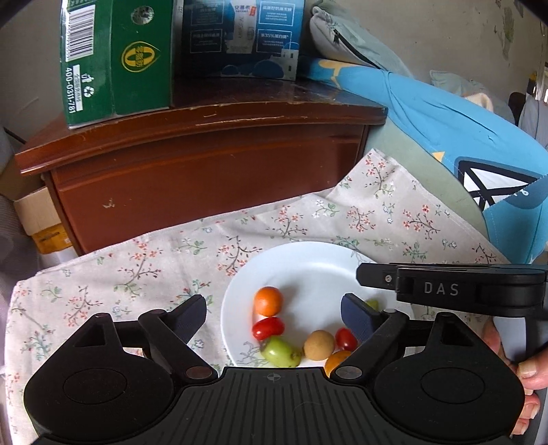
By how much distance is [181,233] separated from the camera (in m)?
0.314

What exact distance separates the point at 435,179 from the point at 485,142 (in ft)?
0.312

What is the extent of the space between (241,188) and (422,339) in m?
0.294

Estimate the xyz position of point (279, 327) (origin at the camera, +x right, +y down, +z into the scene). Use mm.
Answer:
(4, 83, 223)

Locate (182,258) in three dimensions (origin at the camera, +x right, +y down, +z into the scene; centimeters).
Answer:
(-11.0, 2.6, 29.1)

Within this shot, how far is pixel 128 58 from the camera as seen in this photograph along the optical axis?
161 mm

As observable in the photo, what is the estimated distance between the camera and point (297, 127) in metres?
0.308

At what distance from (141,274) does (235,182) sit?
166mm

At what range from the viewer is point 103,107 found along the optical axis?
18.0 cm

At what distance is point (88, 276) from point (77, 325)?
0.224 ft

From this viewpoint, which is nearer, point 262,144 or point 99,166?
point 99,166

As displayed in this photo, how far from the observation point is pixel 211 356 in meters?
0.214

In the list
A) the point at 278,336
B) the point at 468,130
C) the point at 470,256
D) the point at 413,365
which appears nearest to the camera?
the point at 413,365

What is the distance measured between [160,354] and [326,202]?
1.146 ft

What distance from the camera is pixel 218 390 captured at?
5.3 centimetres

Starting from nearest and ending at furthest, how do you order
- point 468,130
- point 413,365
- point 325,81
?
1. point 413,365
2. point 468,130
3. point 325,81

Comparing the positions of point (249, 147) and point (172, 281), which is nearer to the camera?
point (172, 281)

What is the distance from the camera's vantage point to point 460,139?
0.804 ft

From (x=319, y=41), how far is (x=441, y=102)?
28.4cm

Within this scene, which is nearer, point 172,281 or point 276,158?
point 172,281

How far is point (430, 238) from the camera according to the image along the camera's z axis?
32.1 centimetres

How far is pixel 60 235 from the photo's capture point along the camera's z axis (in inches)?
13.91

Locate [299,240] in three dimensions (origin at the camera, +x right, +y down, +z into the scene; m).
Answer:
(0.032, 0.005, 0.336)
